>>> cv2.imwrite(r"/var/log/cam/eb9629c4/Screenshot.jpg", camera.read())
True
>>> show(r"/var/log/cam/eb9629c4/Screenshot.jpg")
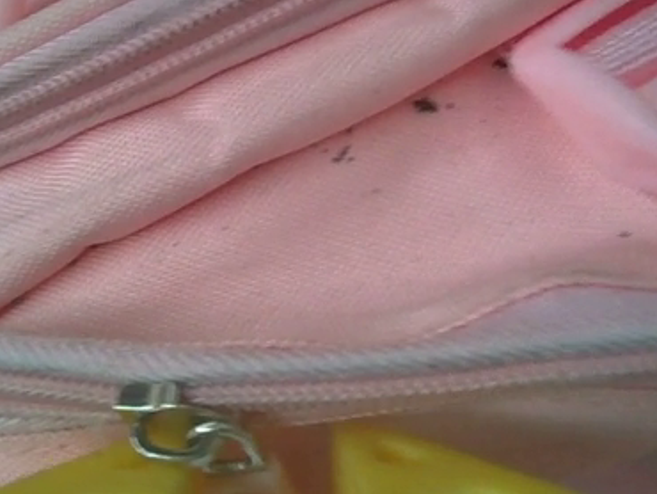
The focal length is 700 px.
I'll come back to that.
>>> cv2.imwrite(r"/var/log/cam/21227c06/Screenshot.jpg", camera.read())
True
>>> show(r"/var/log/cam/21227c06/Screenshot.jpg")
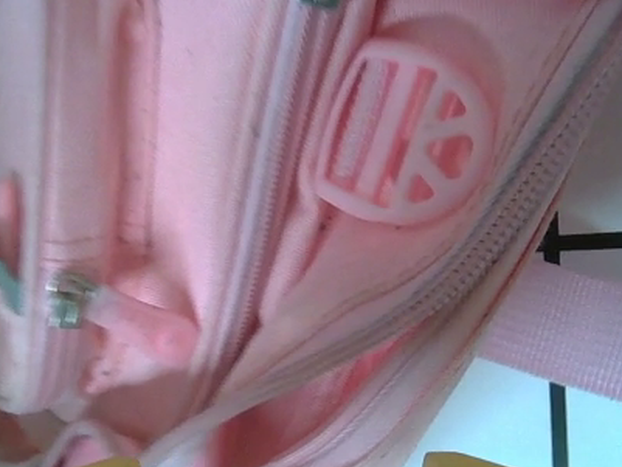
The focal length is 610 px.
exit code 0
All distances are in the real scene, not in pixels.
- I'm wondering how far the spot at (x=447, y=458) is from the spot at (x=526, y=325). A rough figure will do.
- 9 centimeters
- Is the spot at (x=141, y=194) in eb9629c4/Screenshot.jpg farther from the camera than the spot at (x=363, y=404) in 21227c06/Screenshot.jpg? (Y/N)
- N
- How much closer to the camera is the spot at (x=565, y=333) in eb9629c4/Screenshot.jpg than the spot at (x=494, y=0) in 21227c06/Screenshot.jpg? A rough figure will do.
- 3 centimeters
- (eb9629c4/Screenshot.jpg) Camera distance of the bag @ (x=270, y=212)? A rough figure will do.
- 10 centimeters
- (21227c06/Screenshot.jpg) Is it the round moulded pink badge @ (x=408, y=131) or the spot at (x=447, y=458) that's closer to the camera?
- the spot at (x=447, y=458)
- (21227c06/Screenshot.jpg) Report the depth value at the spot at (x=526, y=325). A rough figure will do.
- 16 centimeters
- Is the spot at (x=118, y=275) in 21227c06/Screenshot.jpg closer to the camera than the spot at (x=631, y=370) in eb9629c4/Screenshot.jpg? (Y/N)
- N
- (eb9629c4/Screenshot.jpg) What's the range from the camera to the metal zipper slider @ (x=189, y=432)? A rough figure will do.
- 8 centimeters
